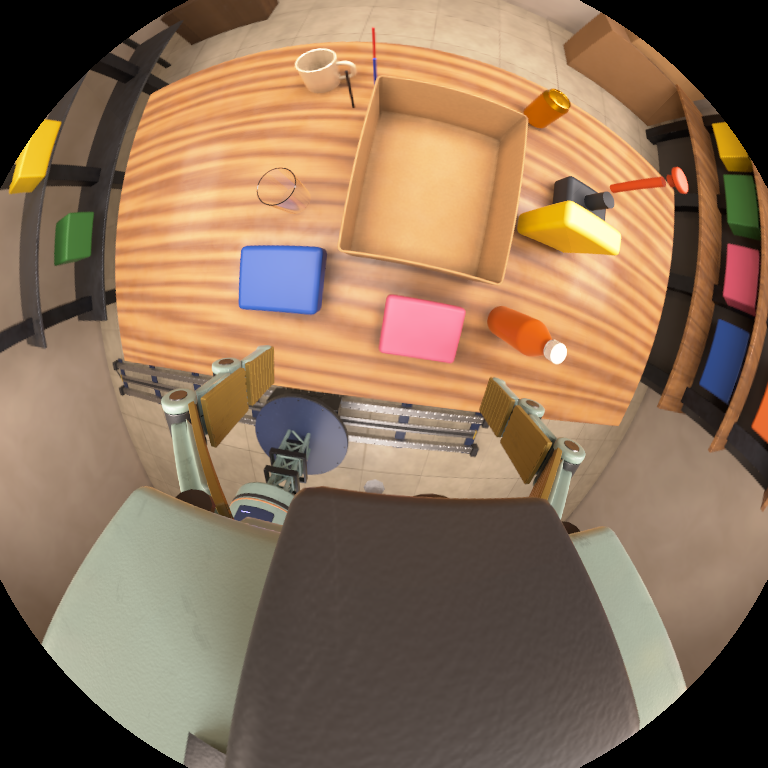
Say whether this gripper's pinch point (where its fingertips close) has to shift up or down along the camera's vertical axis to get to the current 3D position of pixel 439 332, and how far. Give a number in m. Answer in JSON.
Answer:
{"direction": "up", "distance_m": 0.097}

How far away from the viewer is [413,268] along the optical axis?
1.543 feet

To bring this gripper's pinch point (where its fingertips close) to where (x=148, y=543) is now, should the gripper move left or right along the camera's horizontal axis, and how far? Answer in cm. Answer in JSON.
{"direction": "left", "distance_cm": 3.8}

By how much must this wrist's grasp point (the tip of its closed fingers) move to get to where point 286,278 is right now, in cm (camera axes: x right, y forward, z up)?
(-17.6, 21.9, 18.8)

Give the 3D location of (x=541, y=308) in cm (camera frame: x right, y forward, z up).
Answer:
(35.7, 49.7, 17.1)

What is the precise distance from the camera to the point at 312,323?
51.7 cm

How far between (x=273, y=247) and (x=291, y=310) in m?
0.127

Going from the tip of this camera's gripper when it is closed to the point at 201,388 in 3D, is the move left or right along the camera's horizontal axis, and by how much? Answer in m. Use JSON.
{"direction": "left", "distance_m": 0.100}

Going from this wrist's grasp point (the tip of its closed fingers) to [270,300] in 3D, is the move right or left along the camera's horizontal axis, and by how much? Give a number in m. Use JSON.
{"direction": "left", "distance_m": 0.212}

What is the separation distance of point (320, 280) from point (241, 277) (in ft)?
0.525

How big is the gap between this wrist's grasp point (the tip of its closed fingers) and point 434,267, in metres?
0.236

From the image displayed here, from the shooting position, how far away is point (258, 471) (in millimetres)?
1690

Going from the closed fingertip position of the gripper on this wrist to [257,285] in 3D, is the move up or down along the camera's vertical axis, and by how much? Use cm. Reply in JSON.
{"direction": "up", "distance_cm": 18.2}

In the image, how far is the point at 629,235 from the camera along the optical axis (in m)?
0.389

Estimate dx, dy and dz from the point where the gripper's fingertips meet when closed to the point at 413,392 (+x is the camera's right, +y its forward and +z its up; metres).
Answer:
(0.069, 0.381, -0.023)

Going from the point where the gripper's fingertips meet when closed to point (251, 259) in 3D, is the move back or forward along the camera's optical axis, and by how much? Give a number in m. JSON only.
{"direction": "forward", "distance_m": 0.199}

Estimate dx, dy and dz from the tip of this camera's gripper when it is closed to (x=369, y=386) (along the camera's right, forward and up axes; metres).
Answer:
(-0.030, 0.374, -0.010)

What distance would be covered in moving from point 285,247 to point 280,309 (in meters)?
0.118

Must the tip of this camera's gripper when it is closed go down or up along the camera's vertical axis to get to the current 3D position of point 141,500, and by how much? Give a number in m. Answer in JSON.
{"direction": "down", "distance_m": 0.027}

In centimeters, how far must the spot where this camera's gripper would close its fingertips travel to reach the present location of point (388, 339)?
30.9
